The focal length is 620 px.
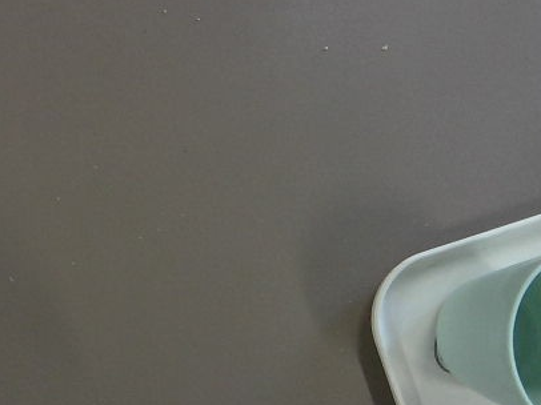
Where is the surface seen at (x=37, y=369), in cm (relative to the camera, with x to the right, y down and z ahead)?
(-10.7, 7.7, 27.5)

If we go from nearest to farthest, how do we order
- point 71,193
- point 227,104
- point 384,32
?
1. point 71,193
2. point 227,104
3. point 384,32

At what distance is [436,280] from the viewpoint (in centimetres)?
31.8

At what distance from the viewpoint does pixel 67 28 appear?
0.305 m

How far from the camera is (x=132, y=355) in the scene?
28.5 cm

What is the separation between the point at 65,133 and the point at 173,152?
0.175 feet

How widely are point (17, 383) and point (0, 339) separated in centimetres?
2.2

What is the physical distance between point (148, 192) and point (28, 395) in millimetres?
110

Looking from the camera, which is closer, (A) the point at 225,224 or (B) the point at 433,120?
(A) the point at 225,224

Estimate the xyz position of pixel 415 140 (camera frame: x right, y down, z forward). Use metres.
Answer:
(0.074, -0.032, 0.330)

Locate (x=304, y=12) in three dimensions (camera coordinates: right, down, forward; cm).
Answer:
(1.7, -9.9, 33.0)

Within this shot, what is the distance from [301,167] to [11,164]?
0.467ft

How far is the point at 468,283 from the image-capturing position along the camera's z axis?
30.9 cm

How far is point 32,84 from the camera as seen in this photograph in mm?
297

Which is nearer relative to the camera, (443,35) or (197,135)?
(197,135)

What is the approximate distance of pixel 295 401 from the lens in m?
0.296

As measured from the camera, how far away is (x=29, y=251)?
283 mm

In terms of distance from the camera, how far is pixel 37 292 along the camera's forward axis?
11.06 inches

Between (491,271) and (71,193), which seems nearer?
(71,193)

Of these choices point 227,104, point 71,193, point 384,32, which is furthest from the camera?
point 384,32

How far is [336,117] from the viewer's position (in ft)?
1.063

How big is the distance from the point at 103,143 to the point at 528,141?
8.69 inches

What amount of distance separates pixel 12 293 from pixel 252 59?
0.543 feet
